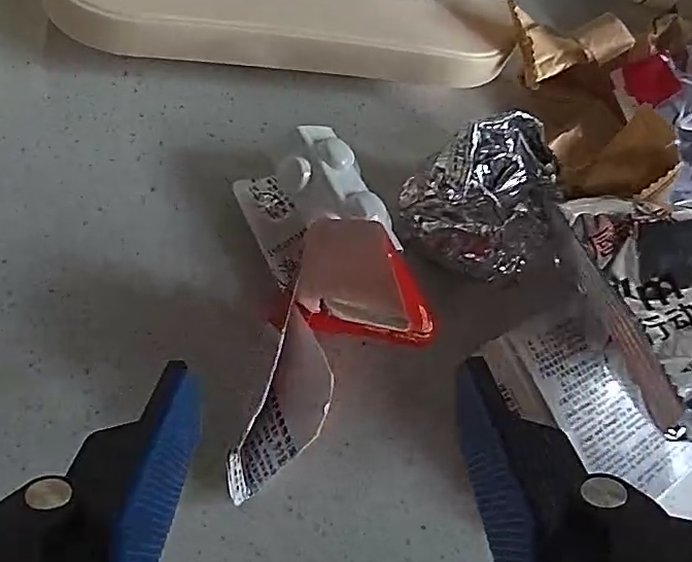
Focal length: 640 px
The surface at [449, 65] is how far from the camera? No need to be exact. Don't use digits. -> one hundred ninety-eight millimetres
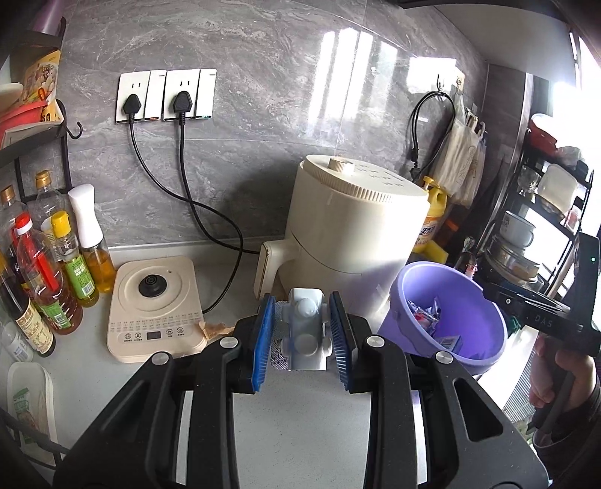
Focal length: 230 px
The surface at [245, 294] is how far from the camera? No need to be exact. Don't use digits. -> four hundred twenty-three millimetres
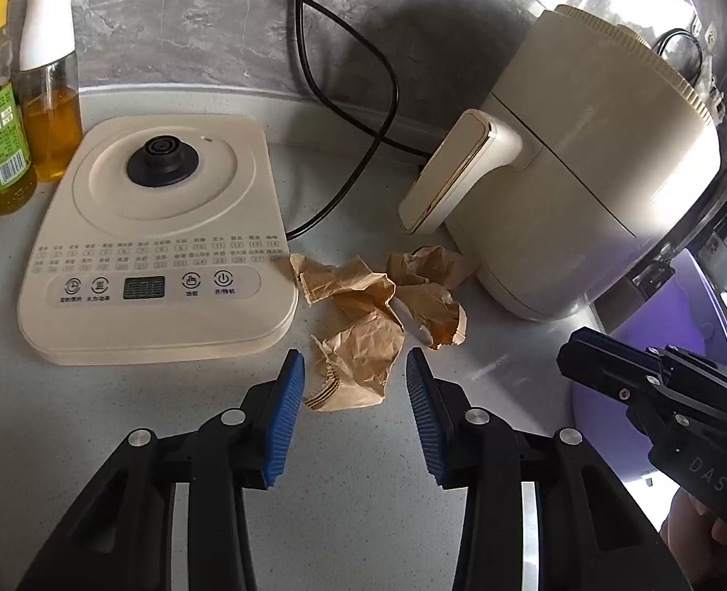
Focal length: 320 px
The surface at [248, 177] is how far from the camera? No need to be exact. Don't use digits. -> two hundred eight millimetres
